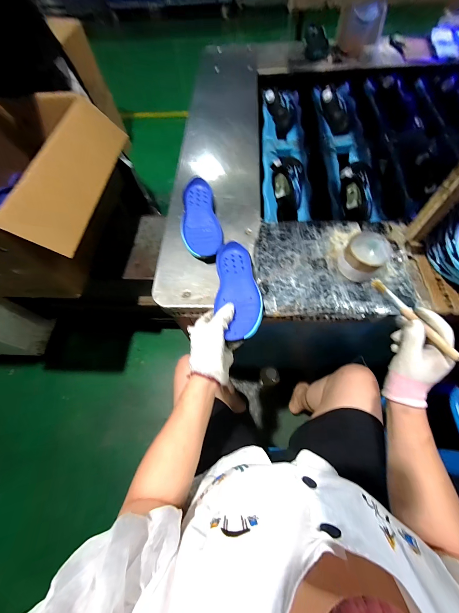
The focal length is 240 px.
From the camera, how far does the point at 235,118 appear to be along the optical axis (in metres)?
0.74

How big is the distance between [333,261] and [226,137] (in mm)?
504

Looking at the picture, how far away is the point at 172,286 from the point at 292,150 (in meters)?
0.56

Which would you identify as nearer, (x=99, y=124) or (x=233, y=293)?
(x=233, y=293)

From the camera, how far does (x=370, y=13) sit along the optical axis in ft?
2.32

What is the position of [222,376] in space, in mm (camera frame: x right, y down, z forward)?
(-9, 111, 369)

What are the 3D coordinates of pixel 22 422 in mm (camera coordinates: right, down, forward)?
(-885, 502, 1021)

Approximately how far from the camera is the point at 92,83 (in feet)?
4.12

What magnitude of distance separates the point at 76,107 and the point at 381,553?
1.12 meters

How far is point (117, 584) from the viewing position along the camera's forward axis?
147 mm

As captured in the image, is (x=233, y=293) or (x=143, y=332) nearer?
(x=233, y=293)

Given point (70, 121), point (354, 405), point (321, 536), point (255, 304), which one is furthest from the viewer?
point (70, 121)

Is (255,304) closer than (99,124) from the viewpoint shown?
Yes

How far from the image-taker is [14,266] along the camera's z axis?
65.1 centimetres

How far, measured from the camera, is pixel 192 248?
0.52m

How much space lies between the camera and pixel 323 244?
0.51 meters

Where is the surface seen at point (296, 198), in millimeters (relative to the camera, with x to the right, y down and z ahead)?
(179, -281, 622)

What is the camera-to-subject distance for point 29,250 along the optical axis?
59.5 centimetres

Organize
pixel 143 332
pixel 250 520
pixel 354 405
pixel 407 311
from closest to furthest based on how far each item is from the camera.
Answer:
1. pixel 250 520
2. pixel 407 311
3. pixel 354 405
4. pixel 143 332

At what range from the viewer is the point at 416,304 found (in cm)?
42.4

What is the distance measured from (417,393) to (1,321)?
48.21 inches

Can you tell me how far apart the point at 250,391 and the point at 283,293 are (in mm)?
623

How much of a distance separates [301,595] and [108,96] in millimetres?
1907
